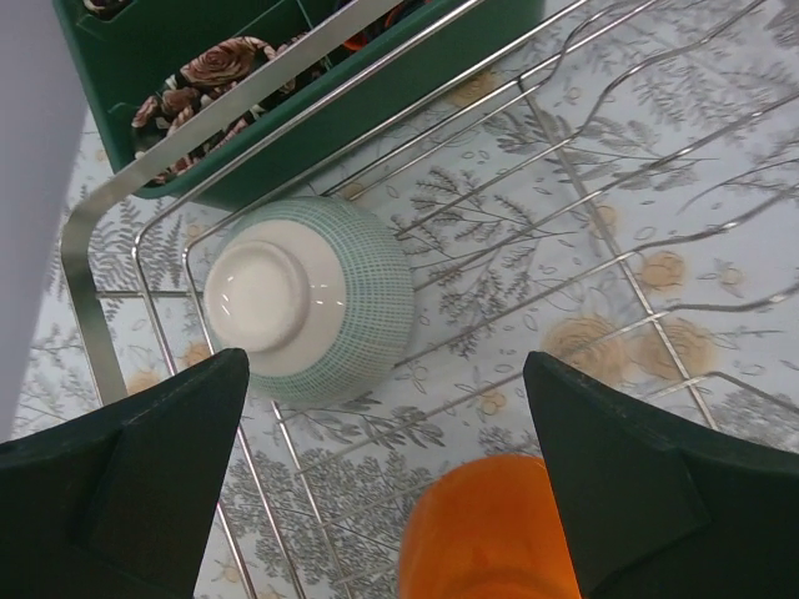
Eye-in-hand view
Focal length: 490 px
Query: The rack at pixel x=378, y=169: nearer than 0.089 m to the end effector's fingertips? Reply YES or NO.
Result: NO
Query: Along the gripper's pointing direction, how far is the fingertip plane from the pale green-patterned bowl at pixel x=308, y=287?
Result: 5.7 cm or so.
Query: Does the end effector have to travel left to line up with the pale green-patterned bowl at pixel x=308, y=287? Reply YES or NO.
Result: YES
